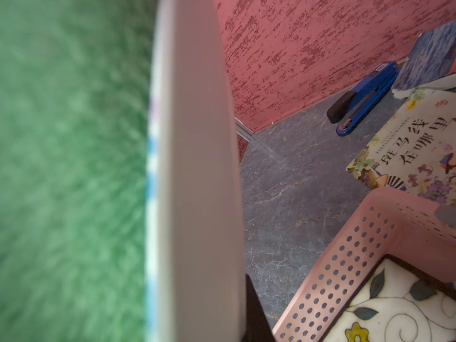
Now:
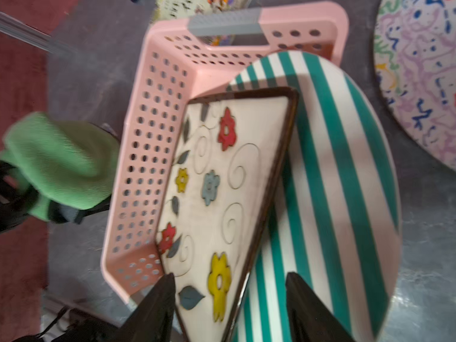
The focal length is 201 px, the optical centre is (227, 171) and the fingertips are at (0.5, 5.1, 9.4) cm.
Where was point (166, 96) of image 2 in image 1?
[366, 243]
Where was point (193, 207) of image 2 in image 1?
out of view
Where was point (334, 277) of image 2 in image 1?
out of view
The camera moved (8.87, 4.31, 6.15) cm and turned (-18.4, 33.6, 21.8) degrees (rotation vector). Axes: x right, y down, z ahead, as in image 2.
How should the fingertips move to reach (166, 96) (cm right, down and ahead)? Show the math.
Same point in image 1: (366, 243)
Lens distortion: small
With the camera's turn undone = (366, 243) rotated by (18.4, -33.6, -21.8) degrees = (232, 144)
Shift in x = 232 − 166 = 66 px
Pixels from centre = 232 − 227 = 5 px
Depth = (focal length × move right − pixels from centre × move ahead) ÷ shift = (201 × 8.87 − 5 × 6.15) ÷ 66 = (1782.87 − 30.75) ÷ 66 = 1752.12 ÷ 66 = 26.5 cm
Right of the camera ≈ -8.0 cm
Down from the camera ≈ -9.2 cm
Offset = (right, down, depth) − fingertips = (-8.0, -9.2, 26.5) − (0.5, 5.1, 9.4) = (-8.5, -14.3, 17.1) cm
Between the fingers? no
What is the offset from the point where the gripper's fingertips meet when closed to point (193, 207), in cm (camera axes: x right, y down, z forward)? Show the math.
Same point in image 1: out of view, so can't triangulate
Depth ≈ 23.9 cm
Right of the camera ≈ -4.0 cm
Down from the camera ≈ 3.9 cm
Offset = (right, down, depth) − fingertips = (-4.0, 3.9, 23.9) − (0.5, 5.1, 9.4) = (-4.5, -1.2, 14.5) cm
Between the fingers? no
